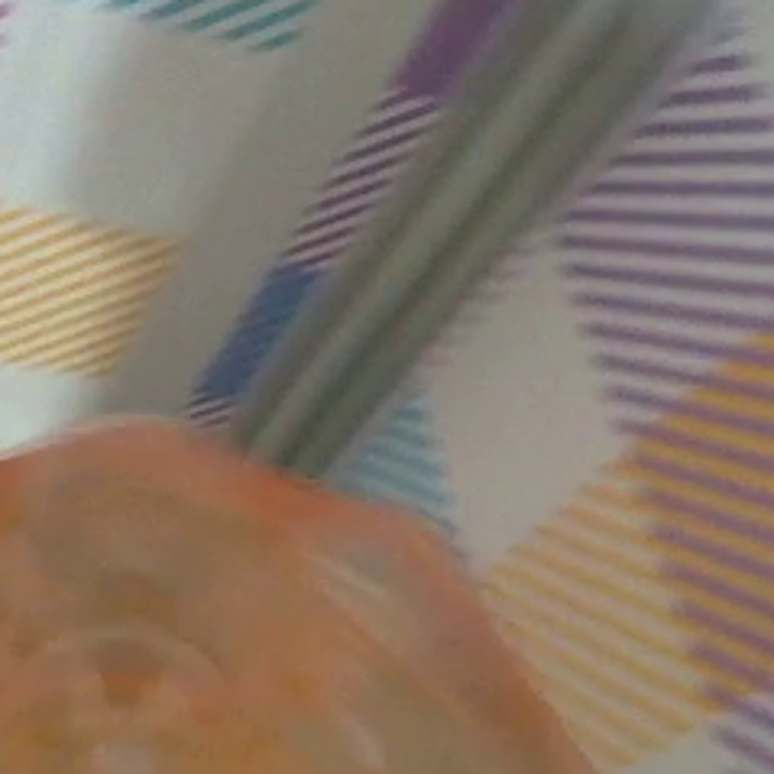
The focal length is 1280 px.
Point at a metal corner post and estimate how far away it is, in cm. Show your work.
Position in the image: (587, 53)
Opposite edges: (505, 29), (623, 125)
Apparent span = sqrt((623 - 505)^2 + (125 - 29)^2) = 152 px
Physical span ≈ 4.8 cm
Distance from the camera = focal length * physical span / apparent span = 1280 * 4.8 / 152 = 40.4 cm
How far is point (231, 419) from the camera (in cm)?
57.0
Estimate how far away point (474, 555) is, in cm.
44.9
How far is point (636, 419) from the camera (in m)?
0.38
